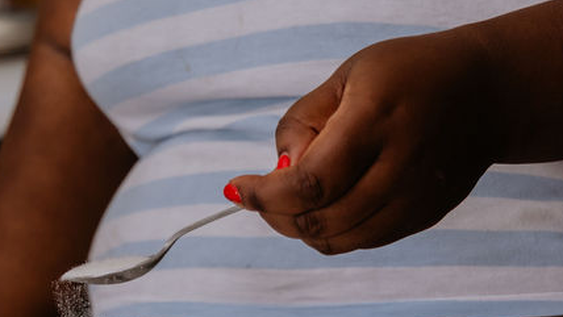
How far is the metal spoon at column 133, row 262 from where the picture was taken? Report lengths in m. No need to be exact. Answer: 1.15 meters
